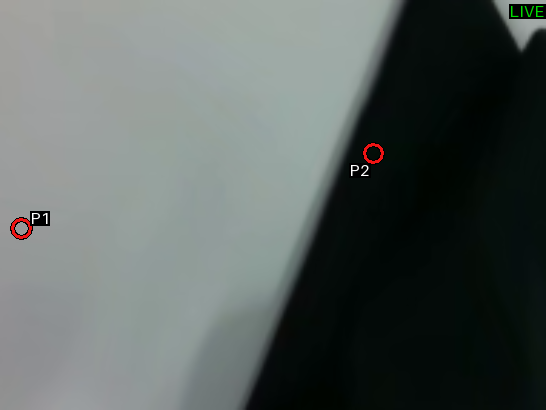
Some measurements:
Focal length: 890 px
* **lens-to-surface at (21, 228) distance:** 15.7 cm
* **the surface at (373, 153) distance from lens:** 23.9 cm
